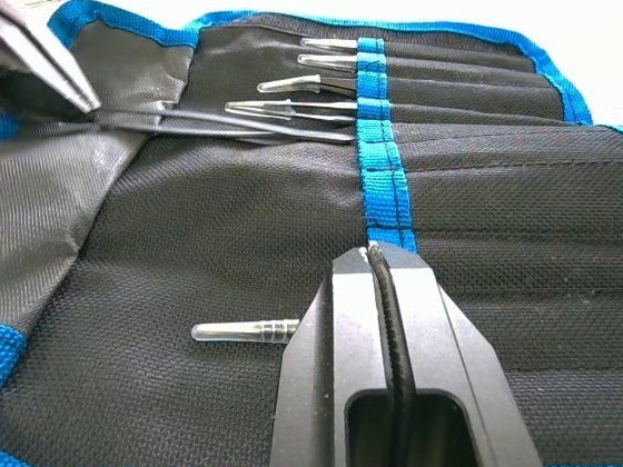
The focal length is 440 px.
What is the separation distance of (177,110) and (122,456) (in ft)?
0.394

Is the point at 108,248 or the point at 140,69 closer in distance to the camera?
the point at 108,248

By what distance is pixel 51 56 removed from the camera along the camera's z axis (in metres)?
0.142

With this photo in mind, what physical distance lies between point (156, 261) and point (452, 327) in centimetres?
9.2

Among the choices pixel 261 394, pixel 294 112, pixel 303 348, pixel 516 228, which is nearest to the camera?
pixel 303 348

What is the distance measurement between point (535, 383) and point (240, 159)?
108mm

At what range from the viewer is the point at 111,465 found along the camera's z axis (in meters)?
0.090

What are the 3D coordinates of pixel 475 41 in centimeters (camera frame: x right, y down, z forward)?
(7.9, -9.3, 20.7)

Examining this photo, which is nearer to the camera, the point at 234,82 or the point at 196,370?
the point at 196,370

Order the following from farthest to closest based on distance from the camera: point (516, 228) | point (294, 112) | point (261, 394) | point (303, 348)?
point (294, 112), point (516, 228), point (261, 394), point (303, 348)

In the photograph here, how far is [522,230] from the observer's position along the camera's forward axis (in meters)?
0.123

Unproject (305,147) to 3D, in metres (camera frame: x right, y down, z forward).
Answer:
(-0.002, -0.030, 0.155)

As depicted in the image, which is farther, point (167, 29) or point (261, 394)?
point (167, 29)

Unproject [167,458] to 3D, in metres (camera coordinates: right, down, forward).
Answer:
(-0.029, 0.045, 0.089)

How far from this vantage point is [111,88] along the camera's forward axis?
0.174m

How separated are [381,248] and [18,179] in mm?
114

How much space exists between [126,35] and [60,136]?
0.071 m

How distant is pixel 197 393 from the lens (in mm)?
99

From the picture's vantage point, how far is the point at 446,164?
138 mm

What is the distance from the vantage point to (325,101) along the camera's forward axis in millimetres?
174

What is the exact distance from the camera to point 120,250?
5.24 inches

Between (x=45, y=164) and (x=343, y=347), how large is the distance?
12.4 cm

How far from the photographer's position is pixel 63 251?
12.8 centimetres
